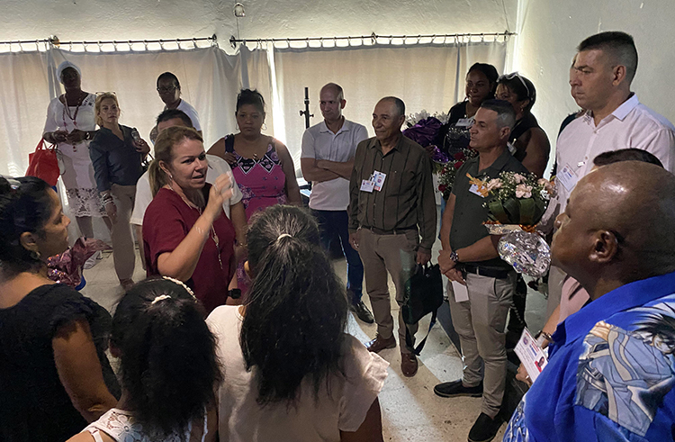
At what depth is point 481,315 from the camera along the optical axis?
84.8 inches

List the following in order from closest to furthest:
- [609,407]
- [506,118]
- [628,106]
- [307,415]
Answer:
[609,407]
[307,415]
[628,106]
[506,118]

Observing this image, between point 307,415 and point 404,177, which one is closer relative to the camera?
point 307,415

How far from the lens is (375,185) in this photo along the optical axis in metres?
2.67

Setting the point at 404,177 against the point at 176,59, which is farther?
the point at 176,59

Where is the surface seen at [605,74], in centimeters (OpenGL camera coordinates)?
(112, 62, -176)

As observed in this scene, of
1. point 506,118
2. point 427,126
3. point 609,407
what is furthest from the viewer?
point 427,126

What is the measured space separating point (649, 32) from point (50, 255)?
12.7ft

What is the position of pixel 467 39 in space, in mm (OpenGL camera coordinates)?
(1632, 2282, -5262)

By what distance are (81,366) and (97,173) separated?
2.88 m

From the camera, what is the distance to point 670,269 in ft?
2.72

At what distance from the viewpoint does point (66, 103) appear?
12.9ft

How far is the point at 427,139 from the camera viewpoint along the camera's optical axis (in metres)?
3.09

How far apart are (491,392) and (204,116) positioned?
14.8ft

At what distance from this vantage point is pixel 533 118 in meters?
2.76

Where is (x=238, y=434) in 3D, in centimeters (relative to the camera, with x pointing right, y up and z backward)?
(-25, -54, -107)

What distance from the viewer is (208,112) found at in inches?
207

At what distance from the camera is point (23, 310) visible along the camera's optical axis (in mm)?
1115

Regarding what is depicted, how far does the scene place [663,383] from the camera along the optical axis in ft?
2.22

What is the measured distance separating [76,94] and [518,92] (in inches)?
151

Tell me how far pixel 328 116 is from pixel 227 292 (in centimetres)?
183

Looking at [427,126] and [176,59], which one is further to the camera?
[176,59]

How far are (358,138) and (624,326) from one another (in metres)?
2.70
